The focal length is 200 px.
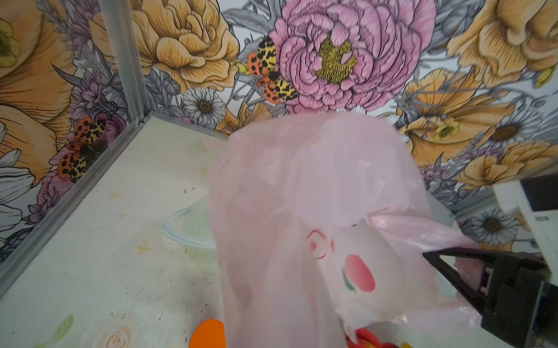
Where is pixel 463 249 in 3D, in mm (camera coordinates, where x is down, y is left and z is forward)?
(90, -226, 231)

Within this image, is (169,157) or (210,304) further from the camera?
(169,157)

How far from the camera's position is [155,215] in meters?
0.43

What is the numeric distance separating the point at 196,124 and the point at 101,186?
0.981 ft

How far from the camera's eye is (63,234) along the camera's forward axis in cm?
36.3

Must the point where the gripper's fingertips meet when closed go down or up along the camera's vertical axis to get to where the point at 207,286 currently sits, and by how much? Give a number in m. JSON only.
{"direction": "down", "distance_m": 0.166}

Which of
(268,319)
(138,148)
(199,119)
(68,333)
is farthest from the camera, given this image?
(199,119)

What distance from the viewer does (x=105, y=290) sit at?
336 millimetres

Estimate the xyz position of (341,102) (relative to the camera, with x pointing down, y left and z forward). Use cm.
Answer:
(-16.5, -18.8, 52.5)

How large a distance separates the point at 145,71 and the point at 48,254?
438mm

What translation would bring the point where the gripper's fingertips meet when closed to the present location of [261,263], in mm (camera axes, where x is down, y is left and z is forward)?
(-6, 5, 4)

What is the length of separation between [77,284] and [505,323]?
0.56 meters

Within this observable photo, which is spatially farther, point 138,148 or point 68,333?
point 138,148

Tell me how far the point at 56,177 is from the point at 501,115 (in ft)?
3.44

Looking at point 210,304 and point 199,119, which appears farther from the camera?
point 199,119

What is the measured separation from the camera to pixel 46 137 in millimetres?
364

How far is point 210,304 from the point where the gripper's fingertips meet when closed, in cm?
35.2

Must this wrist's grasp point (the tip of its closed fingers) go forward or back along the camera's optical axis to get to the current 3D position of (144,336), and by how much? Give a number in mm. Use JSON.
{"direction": "forward", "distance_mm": 224}

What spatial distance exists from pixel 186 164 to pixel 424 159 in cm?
72.8

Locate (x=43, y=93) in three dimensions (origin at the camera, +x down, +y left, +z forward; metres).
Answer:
(-0.121, 0.397, 0.339)

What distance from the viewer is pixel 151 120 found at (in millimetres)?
578

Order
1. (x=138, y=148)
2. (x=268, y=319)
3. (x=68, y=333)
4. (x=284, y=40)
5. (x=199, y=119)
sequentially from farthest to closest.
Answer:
1. (x=199, y=119)
2. (x=138, y=148)
3. (x=284, y=40)
4. (x=68, y=333)
5. (x=268, y=319)

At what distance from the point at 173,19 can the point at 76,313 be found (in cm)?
55.0

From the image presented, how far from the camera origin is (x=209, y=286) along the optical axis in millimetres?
383

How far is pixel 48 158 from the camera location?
37.9 cm

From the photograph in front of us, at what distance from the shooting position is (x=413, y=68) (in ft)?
1.47

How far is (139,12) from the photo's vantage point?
0.44 meters
